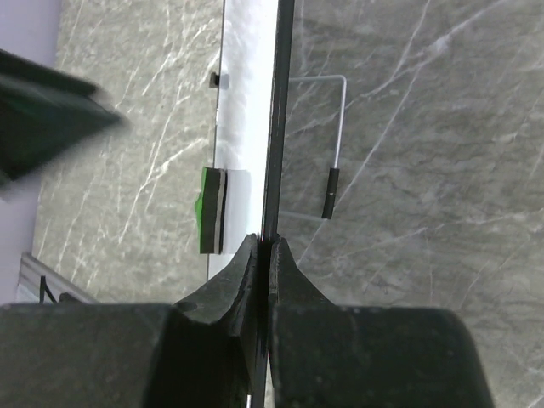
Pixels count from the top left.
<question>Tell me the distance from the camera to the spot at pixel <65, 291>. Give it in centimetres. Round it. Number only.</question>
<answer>64</answer>
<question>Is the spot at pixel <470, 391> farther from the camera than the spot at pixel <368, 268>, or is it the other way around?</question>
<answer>spot at pixel <368, 268></answer>
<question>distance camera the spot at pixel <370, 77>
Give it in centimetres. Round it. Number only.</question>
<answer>34</answer>
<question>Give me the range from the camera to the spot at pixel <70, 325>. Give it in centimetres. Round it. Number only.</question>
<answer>3</answer>
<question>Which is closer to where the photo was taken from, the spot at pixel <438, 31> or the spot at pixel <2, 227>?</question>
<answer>spot at pixel <438, 31></answer>
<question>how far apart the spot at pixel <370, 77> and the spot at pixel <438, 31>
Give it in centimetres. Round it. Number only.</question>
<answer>7</answer>
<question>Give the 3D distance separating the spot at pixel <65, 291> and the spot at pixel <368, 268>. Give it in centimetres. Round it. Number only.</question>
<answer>60</answer>
